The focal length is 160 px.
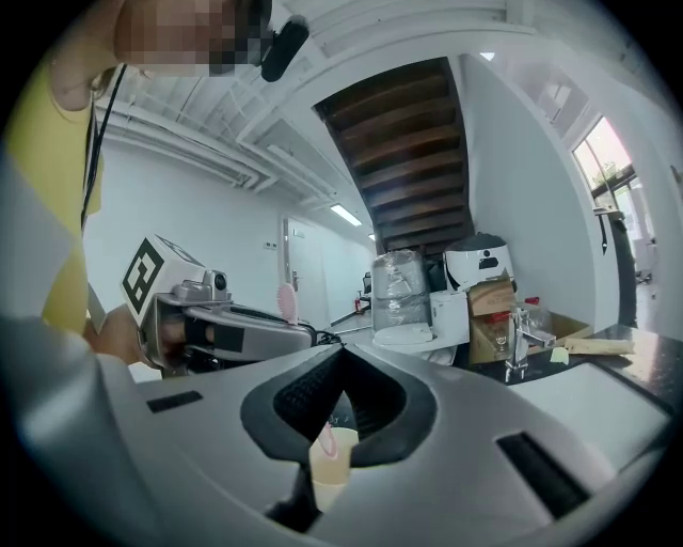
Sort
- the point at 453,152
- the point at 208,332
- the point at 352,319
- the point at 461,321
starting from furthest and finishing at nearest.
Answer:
the point at 352,319 > the point at 453,152 > the point at 461,321 > the point at 208,332

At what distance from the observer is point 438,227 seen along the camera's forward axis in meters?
2.069

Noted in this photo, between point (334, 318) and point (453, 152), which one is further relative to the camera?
point (334, 318)

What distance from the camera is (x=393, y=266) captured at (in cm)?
149.2

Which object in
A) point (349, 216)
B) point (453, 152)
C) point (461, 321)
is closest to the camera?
point (461, 321)

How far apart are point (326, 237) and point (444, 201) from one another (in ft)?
7.959

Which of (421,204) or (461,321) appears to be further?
(421,204)

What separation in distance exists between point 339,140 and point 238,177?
1.371 m

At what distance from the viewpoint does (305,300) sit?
2.705m

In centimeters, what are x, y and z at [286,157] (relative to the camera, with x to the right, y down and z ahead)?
(-68.4, -133.1, 162.1)

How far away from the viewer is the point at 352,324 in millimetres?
3482

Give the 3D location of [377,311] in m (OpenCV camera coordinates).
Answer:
(0.330, 0.415, 1.574)

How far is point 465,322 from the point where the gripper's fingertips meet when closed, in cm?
114.4

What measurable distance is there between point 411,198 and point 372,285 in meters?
1.252

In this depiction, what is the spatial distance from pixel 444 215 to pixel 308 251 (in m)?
2.310

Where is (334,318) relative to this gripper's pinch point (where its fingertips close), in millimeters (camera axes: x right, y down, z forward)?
(-210, 1020, 3349)

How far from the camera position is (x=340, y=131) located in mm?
1411

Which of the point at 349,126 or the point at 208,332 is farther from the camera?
the point at 349,126

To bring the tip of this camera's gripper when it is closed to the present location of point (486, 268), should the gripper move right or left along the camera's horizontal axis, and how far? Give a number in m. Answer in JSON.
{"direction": "right", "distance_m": 1.119}

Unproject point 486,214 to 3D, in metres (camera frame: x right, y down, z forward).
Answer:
(1.614, -0.638, 1.434)

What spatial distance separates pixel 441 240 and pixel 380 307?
4.887ft

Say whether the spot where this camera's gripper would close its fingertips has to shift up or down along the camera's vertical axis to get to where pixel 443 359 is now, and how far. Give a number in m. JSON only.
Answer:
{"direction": "down", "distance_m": 0.626}

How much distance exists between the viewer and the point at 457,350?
1.032 metres

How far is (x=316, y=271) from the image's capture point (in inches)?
120.55

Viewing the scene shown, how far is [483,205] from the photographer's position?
4.713 ft

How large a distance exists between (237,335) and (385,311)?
1.517 metres

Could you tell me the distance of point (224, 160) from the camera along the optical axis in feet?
4.442
